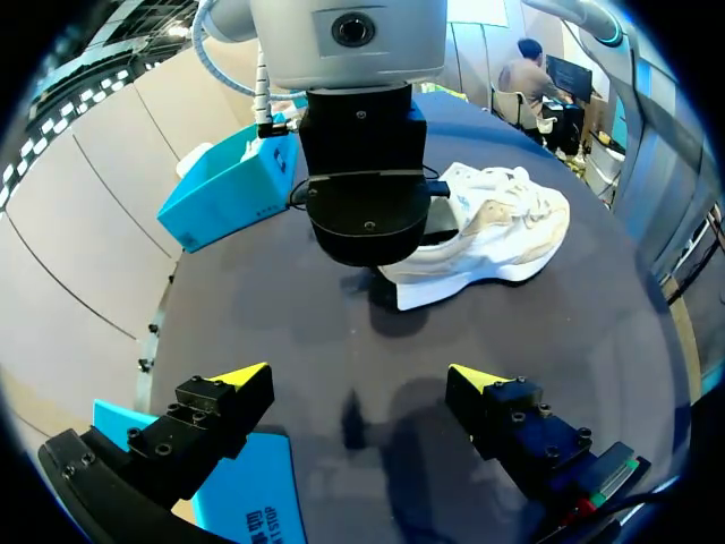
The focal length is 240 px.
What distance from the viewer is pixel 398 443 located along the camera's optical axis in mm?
197

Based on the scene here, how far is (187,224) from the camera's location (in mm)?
426

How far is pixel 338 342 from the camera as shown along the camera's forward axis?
0.913 ft

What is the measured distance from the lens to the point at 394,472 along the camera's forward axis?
0.589 ft

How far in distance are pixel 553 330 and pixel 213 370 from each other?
18.28 inches

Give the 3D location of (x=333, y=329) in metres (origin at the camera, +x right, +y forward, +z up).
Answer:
(-0.033, 0.290, -0.063)

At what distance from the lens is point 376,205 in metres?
0.118

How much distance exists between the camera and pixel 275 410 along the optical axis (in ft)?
0.800

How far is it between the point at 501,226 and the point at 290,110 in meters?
1.766

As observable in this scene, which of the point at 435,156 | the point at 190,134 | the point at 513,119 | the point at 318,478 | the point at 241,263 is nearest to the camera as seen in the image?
the point at 318,478

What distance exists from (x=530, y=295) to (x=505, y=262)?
7.1 cm

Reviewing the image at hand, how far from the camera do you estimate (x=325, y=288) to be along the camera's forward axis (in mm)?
328

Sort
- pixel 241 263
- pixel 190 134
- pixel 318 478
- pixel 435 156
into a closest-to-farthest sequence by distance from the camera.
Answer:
pixel 318 478
pixel 241 263
pixel 435 156
pixel 190 134

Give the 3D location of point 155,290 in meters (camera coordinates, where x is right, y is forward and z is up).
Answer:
(-1.799, 1.540, -0.115)

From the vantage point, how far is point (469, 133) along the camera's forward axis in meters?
0.497

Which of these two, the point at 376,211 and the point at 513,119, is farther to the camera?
the point at 513,119

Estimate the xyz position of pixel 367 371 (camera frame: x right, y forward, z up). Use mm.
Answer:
(8, 250, -103)

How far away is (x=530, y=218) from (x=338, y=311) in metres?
0.259

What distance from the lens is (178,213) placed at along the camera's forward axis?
1.297 ft

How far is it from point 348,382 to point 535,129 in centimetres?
228.2

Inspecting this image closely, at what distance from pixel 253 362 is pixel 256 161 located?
334 mm

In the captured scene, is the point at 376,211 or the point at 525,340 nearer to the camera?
the point at 376,211

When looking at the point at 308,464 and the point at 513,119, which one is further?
the point at 513,119
